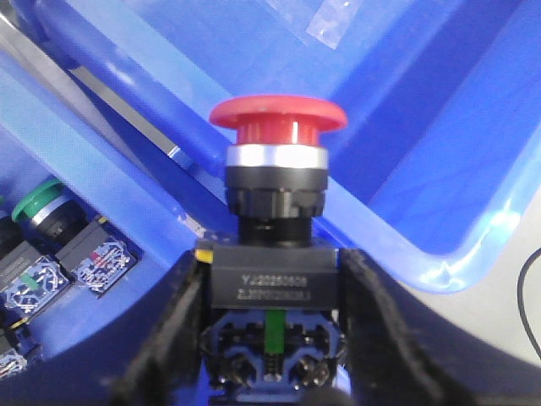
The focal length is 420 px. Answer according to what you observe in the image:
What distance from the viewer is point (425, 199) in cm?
25.1

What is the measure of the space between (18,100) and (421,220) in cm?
19.8

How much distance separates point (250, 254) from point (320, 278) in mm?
18

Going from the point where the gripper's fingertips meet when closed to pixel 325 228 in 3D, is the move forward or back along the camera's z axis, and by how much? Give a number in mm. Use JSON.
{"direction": "forward", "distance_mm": 57}

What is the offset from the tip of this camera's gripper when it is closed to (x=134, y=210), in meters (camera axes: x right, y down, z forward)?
(-0.049, -0.024, 0.036)

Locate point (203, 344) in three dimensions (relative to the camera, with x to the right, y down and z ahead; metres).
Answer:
(-0.017, 0.039, 0.102)

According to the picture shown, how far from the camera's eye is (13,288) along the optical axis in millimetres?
255

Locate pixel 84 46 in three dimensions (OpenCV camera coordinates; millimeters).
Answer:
(-81, -60, 182)

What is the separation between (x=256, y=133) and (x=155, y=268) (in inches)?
8.79

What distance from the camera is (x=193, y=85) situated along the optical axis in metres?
0.167

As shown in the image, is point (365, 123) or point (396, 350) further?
point (365, 123)

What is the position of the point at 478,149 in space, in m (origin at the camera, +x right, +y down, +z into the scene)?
(0.118, -0.021, 0.239)

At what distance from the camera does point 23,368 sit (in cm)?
25.2

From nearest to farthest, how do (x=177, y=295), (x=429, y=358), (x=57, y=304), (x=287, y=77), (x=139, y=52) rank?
(x=429, y=358) < (x=177, y=295) < (x=139, y=52) < (x=57, y=304) < (x=287, y=77)

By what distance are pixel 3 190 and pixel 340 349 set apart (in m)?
0.275

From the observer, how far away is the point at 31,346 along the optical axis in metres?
0.270

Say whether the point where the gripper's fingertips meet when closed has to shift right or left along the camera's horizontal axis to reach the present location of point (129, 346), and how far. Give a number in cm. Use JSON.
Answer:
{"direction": "left", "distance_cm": 2.2}

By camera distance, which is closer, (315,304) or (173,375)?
(173,375)

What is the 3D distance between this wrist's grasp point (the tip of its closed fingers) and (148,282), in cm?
20.4

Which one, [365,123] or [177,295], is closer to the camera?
[177,295]

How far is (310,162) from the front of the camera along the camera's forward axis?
10.2 centimetres

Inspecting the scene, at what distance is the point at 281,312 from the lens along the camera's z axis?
0.328 ft

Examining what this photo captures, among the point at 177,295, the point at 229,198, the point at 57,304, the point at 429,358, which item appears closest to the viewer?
the point at 429,358

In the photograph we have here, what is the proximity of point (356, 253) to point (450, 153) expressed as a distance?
0.192m

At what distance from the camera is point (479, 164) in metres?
0.221

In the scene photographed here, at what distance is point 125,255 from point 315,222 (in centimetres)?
15.1

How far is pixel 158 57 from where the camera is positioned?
16.7 centimetres
